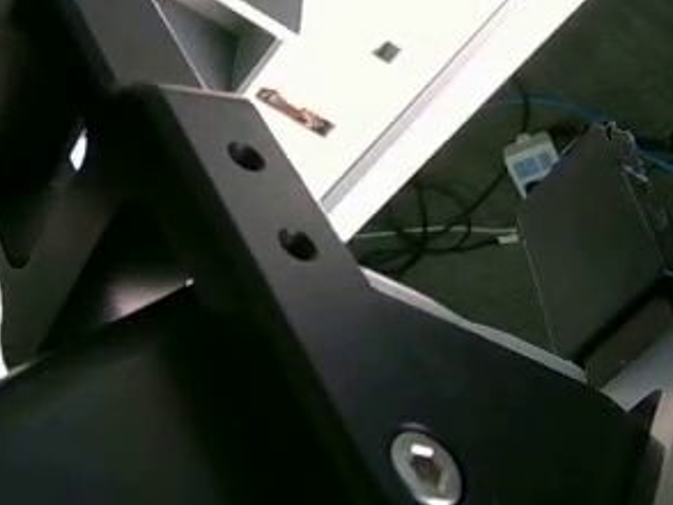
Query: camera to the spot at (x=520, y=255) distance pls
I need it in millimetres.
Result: 1500 millimeters
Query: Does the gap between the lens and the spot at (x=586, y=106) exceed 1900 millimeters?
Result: no
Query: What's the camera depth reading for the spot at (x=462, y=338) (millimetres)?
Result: 94 millimeters
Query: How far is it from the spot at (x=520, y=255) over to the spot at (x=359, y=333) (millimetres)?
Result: 1451 millimeters
